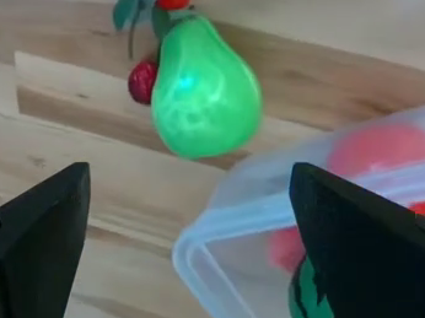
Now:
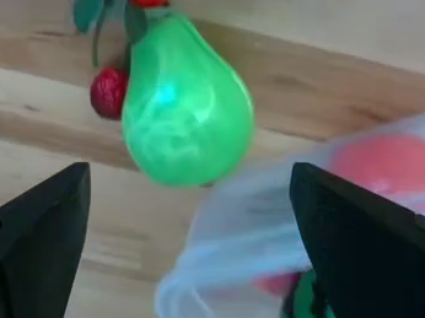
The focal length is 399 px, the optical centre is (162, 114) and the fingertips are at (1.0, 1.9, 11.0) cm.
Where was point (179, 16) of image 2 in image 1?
[201, 18]
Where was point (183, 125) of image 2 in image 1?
[197, 105]
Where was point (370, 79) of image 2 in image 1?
[370, 73]
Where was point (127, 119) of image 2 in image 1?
[154, 102]
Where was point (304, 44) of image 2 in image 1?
[310, 42]
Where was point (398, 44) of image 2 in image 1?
[394, 42]
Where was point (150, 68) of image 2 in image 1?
[173, 60]
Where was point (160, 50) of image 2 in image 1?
[181, 46]
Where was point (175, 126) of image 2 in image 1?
[190, 105]
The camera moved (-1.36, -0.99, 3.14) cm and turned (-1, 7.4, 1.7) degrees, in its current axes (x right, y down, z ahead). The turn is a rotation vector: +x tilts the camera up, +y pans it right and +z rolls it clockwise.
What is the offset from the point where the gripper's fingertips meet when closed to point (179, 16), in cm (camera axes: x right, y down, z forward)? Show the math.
Match in image 1: (201, 18)
Lens distortion: small
Without the rotation = (201, 18) rotated by (1, -7.4, -1.7) degrees = (146, 11)
Parallax in x = 146 - 179 = -33 px
Pixels from centre = 146 - 162 = -16 px
Depth = (focal length * move right - pixels from centre * move ahead) / parallax = (399 * (-1.36) - (-16) * 3.14) / (-33) = (-542.64 - (-50.24)) / (-33) = -492.4 / (-33) = 14.9 cm
Right of the camera = (x - centre x) * depth / focal length = (179 - 162) * 14.9 / 399 = 0.6 cm
Down from the camera = (y - centre y) * depth / focal length = (16 - 114) * 14.9 / 399 = -3.7 cm
From the fingertips = (right, down, depth) - fingertips = (0.6, -3.7, 14.9) - (1.0, 1.9, 11.0) = (-0.4, -5.6, 3.9) cm
Between the fingers? no
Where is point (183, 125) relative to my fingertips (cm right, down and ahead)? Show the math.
Match in image 1: (197, 105)
Lens distortion: small
Without the rotation = (197, 105) rotated by (1, -7.4, -1.7) degrees = (145, 98)
Parallax in x = 145 - 183 = -38 px
Pixels from centre = 145 - 162 = -17 px
Depth = (focal length * move right - pixels from centre * move ahead) / parallax = (399 * (-1.36) - (-17) * 3.14) / (-38) = (-542.64 - (-53.38)) / (-38) = -489.26 / (-38) = 12.9 cm
Right of the camera = (x - centre x) * depth / focal length = (183 - 162) * 12.9 / 399 = 0.7 cm
Down from the camera = (y - centre y) * depth / focal length = (125 - 114) * 12.9 / 399 = 0.4 cm
From the fingertips = (right, down, depth) - fingertips = (0.7, 0.4, 12.9) - (1.0, 1.9, 11.0) = (-0.3, -1.5, 1.9) cm
Between the fingers? no
